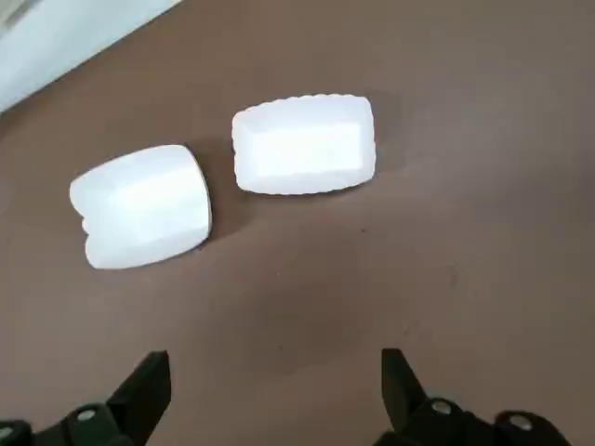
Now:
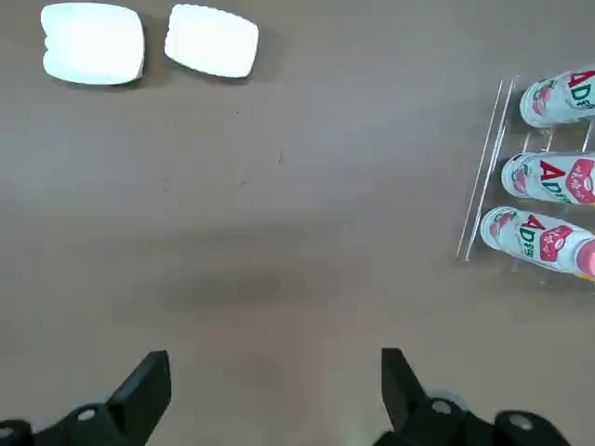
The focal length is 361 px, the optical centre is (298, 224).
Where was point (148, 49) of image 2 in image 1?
[211, 185]
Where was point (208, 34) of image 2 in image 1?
[295, 138]
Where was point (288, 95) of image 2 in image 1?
[438, 179]
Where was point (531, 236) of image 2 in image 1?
out of view
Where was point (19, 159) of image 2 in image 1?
[91, 379]
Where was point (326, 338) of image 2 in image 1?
out of view
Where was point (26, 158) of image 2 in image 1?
[99, 376]
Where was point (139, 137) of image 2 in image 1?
[233, 309]
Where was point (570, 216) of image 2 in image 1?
out of view
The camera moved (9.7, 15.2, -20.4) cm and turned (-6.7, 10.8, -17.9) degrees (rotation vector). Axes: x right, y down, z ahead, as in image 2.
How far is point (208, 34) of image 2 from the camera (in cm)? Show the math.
Same point in image 1: (295, 138)
Lens distortion: small
Without the rotation = (295, 138) rotated by (6.7, -10.8, 17.9) degrees = (261, 84)
Parallax in x = 261 - 208 = 53 px
Pixels from centre = 261 - 298 = -37 px
Depth = (focal length · move right - pixels from centre · move ahead) / parallax = (361 · 9.7 - (-37) · (-20.4)) / 53 = (3501.7 - 754.8) / 53 = 2746.9 / 53 = 51.8 cm
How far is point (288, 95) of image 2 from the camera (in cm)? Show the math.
Same point in image 1: (438, 179)
Lens distortion: small
Without the rotation = (438, 179) rotated by (6.7, -10.8, 17.9) degrees = (380, 173)
Parallax in x = 380 - 288 = 92 px
Pixels from centre = 380 - 298 = 82 px
Depth = (focal length · move right - pixels from centre · move ahead) / parallax = (361 · 9.7 - 82 · (-20.4)) / 92 = (3501.7 - (-1672.8)) / 92 = 5174.5 / 92 = 56.2 cm
